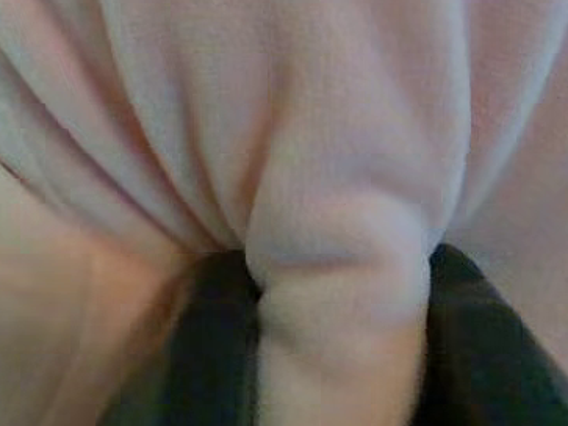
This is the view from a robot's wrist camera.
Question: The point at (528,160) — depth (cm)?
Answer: ~8.2 centimeters

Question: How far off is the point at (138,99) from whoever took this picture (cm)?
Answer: ~7.5 centimeters

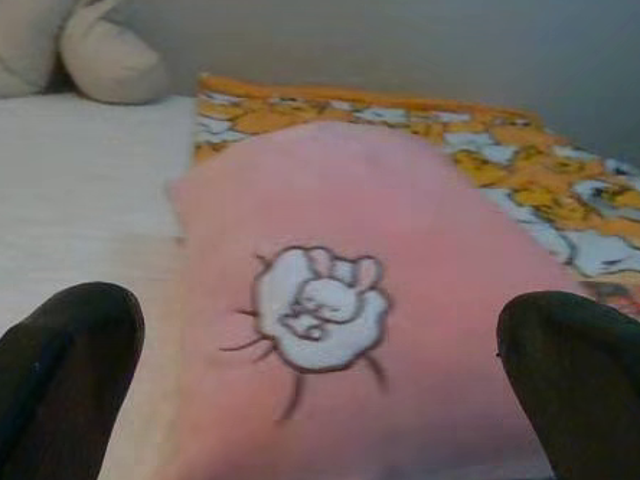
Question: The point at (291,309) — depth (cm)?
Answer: ~29.7 centimeters

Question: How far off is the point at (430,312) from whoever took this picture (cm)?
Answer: ~29.5 centimeters

